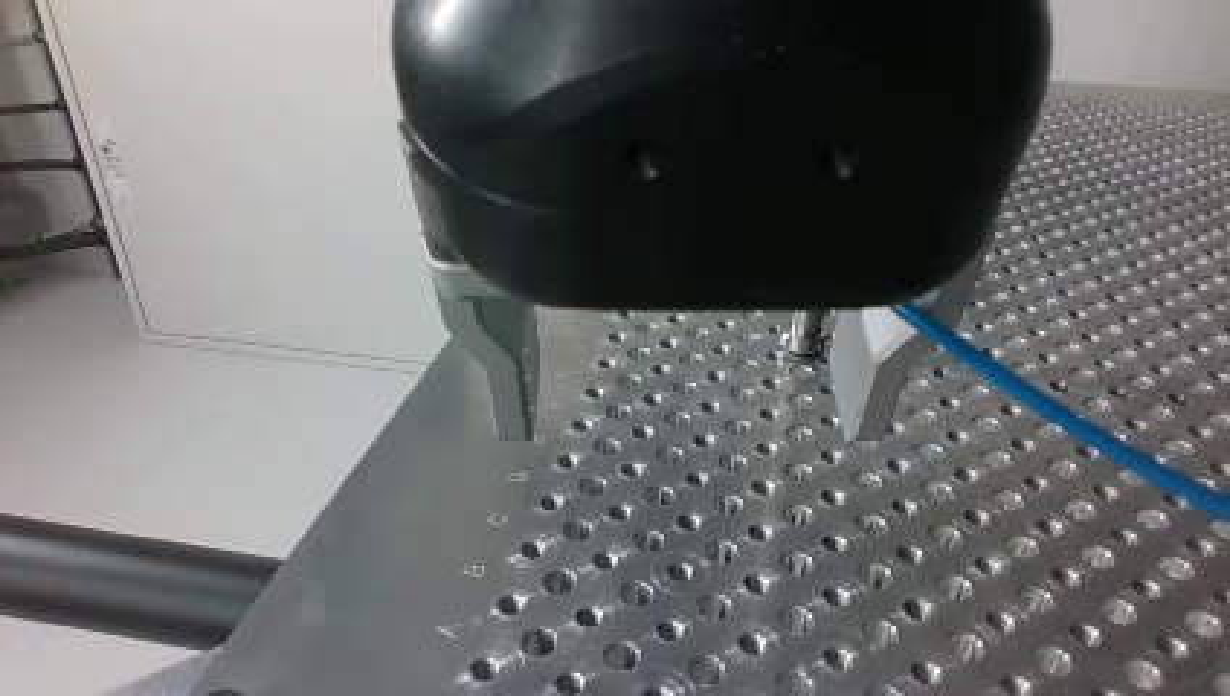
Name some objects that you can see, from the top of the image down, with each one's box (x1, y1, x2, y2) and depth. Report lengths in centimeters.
1. white panel: [49, 0, 444, 362]; 143.4 cm
2. black tube: [0, 160, 84, 174]; 170.0 cm
3. black tube: [0, 226, 107, 261]; 176.4 cm
4. black tube: [0, 516, 278, 650]; 26.4 cm

